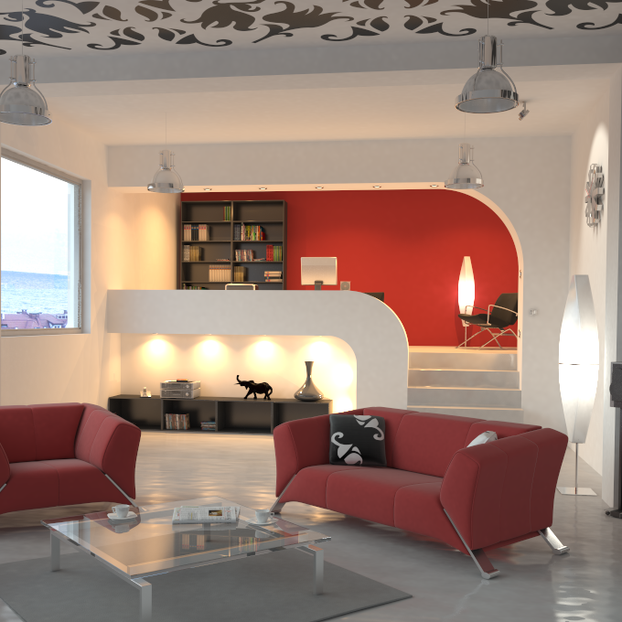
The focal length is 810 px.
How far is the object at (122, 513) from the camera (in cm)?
446.0
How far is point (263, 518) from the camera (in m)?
4.346
